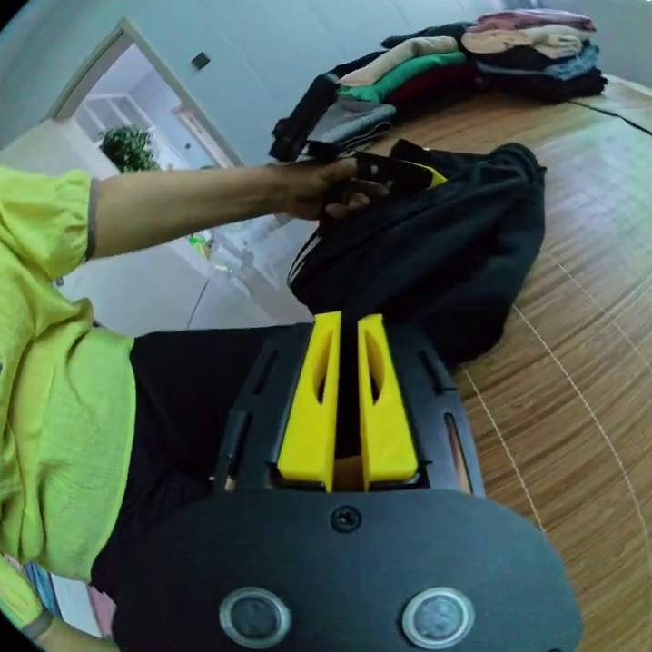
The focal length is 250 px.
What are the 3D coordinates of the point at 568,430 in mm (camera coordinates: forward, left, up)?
(112, -161, -72)

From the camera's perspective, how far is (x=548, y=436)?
0.119 metres

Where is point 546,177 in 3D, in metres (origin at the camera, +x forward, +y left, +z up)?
(0.236, -0.307, 0.215)

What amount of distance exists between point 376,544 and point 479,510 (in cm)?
2.4

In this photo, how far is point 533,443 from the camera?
0.123m

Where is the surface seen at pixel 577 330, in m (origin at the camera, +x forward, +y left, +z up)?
(0.139, -0.198, -0.004)

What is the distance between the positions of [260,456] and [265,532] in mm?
23

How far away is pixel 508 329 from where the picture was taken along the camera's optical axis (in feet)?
0.573

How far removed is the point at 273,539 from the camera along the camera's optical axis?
4.1 centimetres

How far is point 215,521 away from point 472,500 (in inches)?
2.28

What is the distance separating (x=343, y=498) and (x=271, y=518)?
0.054 ft

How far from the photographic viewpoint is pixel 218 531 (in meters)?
0.043

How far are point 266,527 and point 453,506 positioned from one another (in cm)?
4.1

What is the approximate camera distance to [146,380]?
0.293m

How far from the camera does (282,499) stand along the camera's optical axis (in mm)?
49

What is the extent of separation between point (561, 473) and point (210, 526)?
0.193 meters

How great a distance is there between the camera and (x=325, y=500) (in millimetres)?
48

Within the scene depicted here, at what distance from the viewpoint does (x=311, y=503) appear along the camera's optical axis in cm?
4.8
